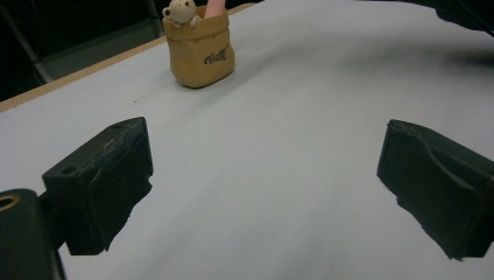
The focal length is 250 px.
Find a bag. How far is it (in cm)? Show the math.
Location: (200, 49)
Endpoints: (169, 46), (229, 37)
Apparent span = sqrt((229 - 169)^2 + (46 - 37)^2) = 61 px
Actual span: about 7.2 cm
Distance from the camera = focal length * actual span / apparent span = 250 * 7.2 / 61 = 29.5 cm
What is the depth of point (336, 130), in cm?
23.3
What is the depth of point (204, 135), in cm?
24.6
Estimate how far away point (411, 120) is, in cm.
23.2
